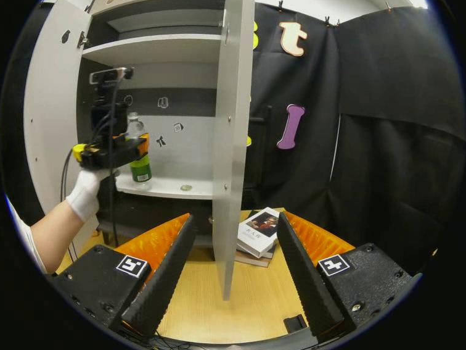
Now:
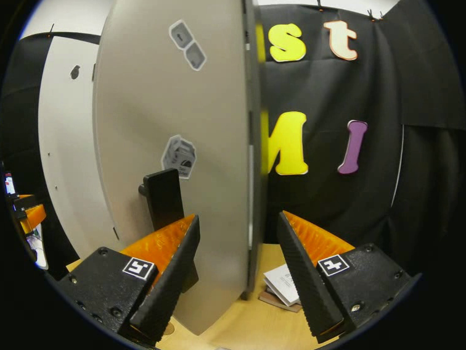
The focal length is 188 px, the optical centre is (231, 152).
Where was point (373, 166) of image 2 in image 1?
[310, 145]
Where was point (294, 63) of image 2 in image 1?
hidden
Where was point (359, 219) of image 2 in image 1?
[299, 190]
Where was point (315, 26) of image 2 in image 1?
[271, 24]
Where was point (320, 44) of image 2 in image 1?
[272, 39]
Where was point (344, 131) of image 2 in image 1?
[283, 113]
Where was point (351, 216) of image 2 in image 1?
[291, 187]
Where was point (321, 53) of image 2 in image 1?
[271, 47]
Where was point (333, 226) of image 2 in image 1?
[276, 197]
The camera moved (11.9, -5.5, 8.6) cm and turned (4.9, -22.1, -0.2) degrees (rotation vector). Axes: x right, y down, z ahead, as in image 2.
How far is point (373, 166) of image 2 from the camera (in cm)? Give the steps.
Same point in image 1: (310, 145)
Lens distortion: too large to triangulate
Depth by eye ≈ 72.0 cm
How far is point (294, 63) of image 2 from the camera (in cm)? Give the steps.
Same point in image 1: hidden, so can't triangulate
Depth by eye ≈ 73.4 cm
